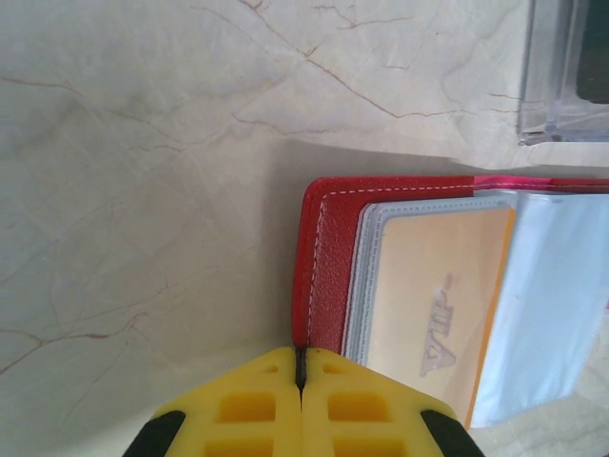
1. If I tell you to grab whichever is farther right in the image, which do you take, the yellow card near (438, 305) or the pale blue sleeve near (557, 296)?
the pale blue sleeve
2. If the image were flipped top to bottom before planning, on which side, right or left, would the pale blue sleeve near (557, 296) appear?
right
3. If the robot turns its camera a little to the right, does the yellow card near (438, 305) move toward the middle of the view?
yes
